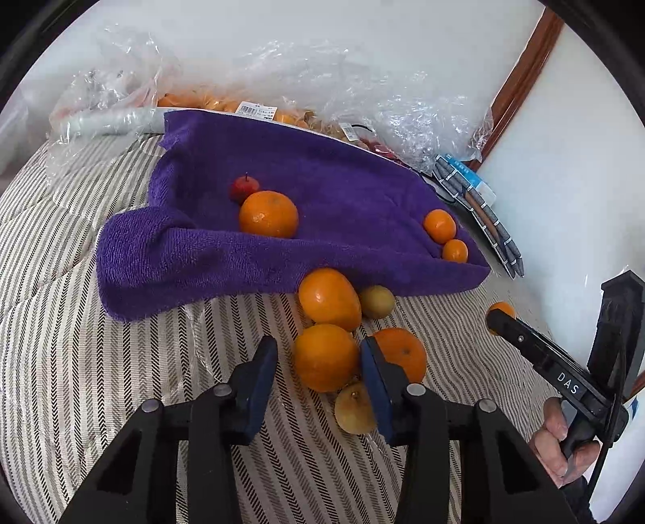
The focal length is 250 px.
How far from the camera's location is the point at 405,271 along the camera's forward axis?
17.6 centimetres

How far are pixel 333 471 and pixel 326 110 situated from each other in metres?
0.453

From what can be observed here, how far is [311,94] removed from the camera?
0.335 m

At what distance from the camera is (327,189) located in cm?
25.1

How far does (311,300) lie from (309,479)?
0.094m

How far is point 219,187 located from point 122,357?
0.493ft

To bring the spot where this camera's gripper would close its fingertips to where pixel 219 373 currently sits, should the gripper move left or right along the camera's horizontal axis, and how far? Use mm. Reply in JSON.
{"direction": "left", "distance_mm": 48}

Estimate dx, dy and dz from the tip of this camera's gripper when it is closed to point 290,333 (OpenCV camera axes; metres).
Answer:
(-0.016, -0.004, 0.008)

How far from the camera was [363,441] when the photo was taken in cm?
11.1

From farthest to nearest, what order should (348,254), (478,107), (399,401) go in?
(478,107) > (348,254) > (399,401)

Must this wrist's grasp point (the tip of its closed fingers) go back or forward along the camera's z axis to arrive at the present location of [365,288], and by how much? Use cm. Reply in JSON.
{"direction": "forward", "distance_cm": 3.5}

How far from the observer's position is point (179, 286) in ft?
0.362

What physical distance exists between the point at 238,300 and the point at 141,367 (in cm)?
6.8

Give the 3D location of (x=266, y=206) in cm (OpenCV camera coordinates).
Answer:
(-3.3, -4.6, 14.8)

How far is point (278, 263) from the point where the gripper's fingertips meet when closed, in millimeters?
49

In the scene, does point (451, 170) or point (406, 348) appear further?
point (451, 170)

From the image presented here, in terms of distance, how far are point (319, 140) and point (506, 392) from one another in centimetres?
36.4

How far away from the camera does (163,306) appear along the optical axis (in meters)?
0.111

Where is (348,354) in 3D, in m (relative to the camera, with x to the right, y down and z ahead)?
(0.014, 0.036, 0.114)

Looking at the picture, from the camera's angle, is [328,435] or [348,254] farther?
[348,254]

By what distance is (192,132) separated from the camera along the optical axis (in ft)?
0.563

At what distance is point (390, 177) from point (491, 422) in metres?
0.349

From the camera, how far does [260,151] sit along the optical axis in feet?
0.797

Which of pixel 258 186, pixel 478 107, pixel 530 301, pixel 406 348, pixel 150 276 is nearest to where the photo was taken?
pixel 150 276

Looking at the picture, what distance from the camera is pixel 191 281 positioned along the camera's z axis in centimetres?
11.4

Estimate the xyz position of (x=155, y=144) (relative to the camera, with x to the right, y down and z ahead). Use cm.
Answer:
(-18.4, -15.3, 20.1)

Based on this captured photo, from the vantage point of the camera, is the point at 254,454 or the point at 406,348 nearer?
the point at 254,454
